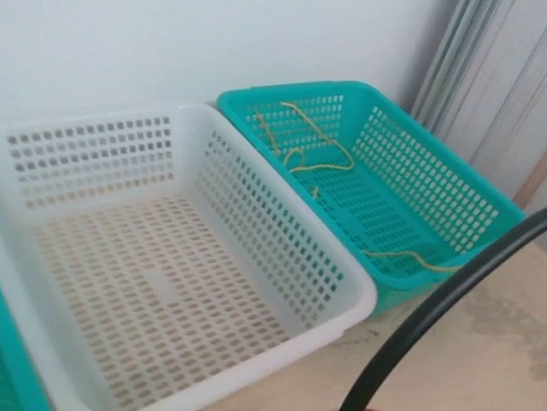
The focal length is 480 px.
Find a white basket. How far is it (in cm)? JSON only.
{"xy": [166, 273], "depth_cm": 50.0}
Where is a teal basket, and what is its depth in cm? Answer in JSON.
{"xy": [410, 197], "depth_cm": 69.0}
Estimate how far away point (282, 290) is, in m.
0.505
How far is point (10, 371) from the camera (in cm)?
29.1
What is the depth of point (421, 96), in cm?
90.8
